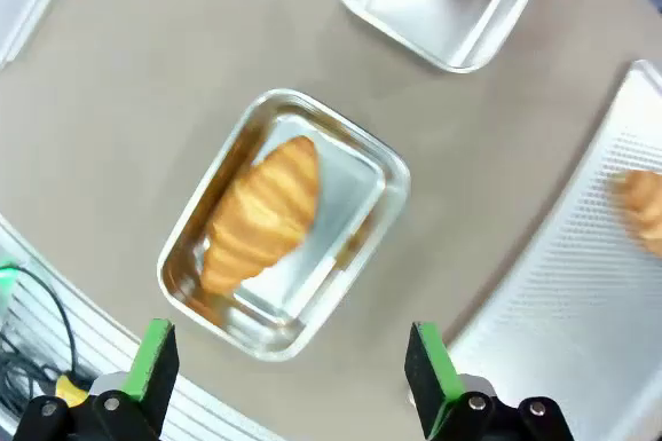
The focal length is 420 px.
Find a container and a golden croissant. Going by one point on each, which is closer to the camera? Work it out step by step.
Container: pixel (278, 308), depth ≈ 35.0 cm
Golden croissant: pixel (263, 217), depth ≈ 29.9 cm
Depths: 29.9 < 35.0
Closer: golden croissant
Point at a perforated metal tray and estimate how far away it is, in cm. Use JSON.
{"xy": [566, 331], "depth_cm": 33.5}
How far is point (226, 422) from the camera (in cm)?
53.0
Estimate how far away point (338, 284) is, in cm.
29.0
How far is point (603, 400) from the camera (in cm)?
34.0
